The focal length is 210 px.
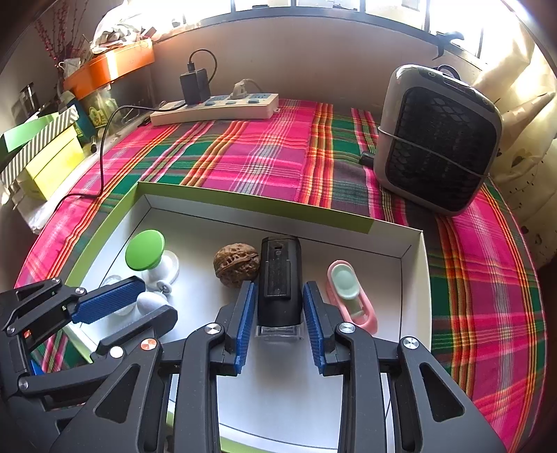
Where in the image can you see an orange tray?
(111,66)

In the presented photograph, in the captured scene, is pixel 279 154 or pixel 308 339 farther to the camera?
pixel 279 154

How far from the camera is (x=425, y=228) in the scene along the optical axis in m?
0.17

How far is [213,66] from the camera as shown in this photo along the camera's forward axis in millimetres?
379

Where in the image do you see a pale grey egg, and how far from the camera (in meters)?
(150, 302), 0.109 meters

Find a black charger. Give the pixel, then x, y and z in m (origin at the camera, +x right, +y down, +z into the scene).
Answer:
[195, 87], at (-0.145, -0.263, 0.298)

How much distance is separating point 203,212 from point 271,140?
0.483ft

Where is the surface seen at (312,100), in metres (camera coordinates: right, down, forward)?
(0.077, -0.291, 0.400)

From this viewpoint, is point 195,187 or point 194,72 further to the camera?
point 194,72

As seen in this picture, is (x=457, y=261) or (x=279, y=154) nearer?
(x=457, y=261)

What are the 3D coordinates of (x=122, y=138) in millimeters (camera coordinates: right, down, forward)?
(-337, -209, 346)

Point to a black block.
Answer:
[279,281]

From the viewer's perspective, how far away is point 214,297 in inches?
5.38

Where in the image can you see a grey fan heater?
(439,139)

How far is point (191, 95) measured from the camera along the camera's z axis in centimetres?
31.1

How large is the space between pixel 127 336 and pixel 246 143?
0.25m

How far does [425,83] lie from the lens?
0.341 feet

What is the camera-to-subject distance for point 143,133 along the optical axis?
0.33 metres

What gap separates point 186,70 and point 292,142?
40.8 cm

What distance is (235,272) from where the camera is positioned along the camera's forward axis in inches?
4.95

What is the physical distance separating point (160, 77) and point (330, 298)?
641mm

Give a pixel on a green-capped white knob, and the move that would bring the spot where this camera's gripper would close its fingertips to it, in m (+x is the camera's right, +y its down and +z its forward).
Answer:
(145, 249), offset (-0.089, -0.026, -0.004)

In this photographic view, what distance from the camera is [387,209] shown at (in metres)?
0.18
